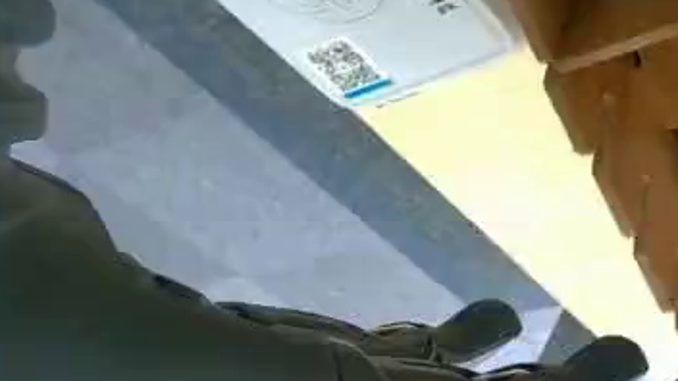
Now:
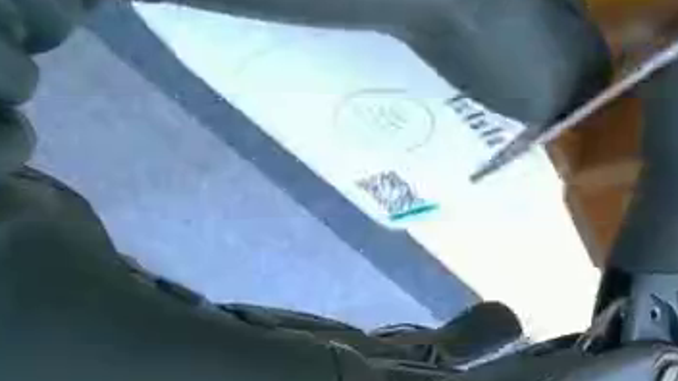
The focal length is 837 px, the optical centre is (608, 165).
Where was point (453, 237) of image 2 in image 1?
[414, 129]
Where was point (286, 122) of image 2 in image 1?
out of view
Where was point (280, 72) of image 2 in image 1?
out of view
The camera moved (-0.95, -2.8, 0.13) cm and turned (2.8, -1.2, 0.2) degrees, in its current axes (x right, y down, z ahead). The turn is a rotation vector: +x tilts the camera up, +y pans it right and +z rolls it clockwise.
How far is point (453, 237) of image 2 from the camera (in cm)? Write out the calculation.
In image 1: (414, 129)
Lens distortion: small
Corrected for the turn = (414, 129) rotated by (-2.8, 1.2, -0.2) degrees = (432, 171)
Disparity in y = 171 - 237 = -66 px
Pixels from centre = 171 - 165 = 6 px
Depth = (focal length * move down - pixels from centre * move ahead) / disparity = (837 * (-2.8) - 6 * 0.13) / (-66) = (-2343.6 - 0.78) / (-66) = -2344.38 / (-66) = 35.5 cm
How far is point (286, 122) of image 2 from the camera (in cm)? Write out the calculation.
In image 1: out of view, so can't triangulate
Depth by eye ≈ 26.3 cm
